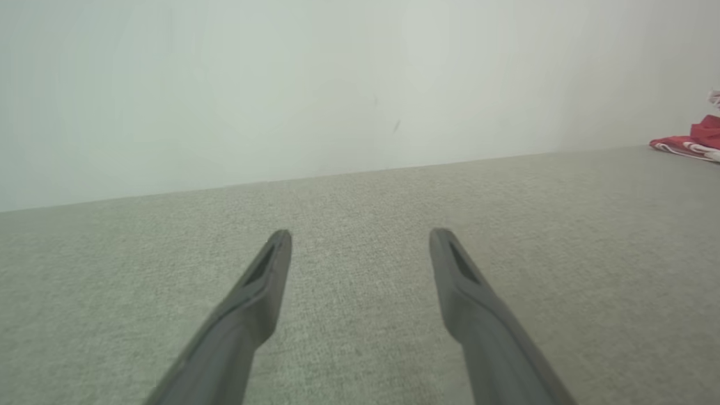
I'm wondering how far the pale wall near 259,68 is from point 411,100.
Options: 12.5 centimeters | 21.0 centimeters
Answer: 21.0 centimeters
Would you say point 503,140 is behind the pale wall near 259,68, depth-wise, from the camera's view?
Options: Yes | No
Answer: Yes
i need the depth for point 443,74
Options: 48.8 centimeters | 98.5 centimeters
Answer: 48.8 centimeters
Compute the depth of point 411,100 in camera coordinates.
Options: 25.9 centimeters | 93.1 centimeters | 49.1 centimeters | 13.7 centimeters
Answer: 49.1 centimeters
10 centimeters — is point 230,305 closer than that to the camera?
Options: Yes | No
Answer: Yes
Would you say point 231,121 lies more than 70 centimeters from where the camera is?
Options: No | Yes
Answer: No
